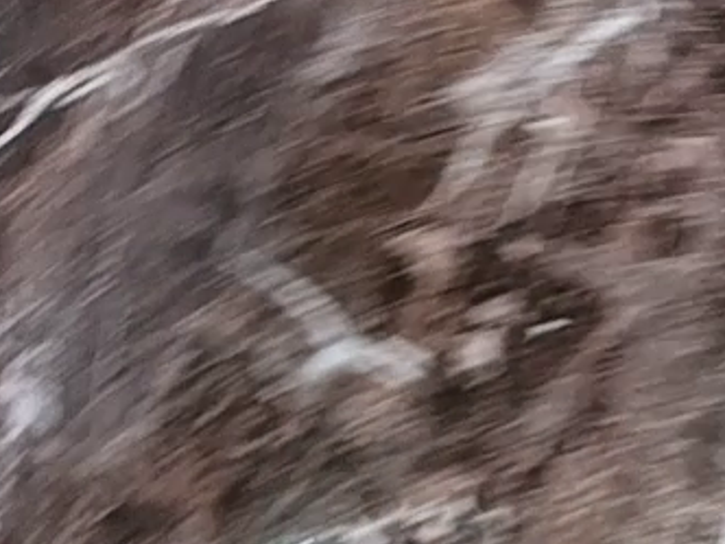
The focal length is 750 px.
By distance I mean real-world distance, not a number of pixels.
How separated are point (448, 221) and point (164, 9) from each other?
0.126 metres

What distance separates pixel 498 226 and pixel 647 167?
1.99 inches

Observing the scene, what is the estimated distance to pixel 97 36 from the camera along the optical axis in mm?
255

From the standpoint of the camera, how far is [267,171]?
23.9 centimetres

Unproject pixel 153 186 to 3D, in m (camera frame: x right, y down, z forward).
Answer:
(-0.070, -0.029, 0.246)

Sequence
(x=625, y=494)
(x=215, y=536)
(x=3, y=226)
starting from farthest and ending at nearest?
(x=3, y=226), (x=215, y=536), (x=625, y=494)

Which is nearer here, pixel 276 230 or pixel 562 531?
pixel 562 531

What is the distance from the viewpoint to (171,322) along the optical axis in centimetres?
24.1

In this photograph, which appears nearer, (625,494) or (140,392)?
(625,494)

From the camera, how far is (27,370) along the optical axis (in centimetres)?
25.0

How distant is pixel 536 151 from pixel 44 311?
6.89 inches

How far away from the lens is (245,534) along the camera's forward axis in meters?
0.232

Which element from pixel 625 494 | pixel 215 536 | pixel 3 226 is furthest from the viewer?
pixel 3 226

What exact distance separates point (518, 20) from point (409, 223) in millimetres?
75

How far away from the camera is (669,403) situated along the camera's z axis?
213mm

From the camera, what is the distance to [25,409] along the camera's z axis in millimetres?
249

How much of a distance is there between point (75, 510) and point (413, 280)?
14.3cm

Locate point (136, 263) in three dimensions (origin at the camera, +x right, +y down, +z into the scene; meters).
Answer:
(-0.076, -0.003, 0.245)

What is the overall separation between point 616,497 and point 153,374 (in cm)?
15.4

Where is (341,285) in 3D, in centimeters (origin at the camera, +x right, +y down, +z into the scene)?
(-0.6, 0.4, 23.2)

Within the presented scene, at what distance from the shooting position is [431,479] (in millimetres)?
223

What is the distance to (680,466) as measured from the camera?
0.691 ft
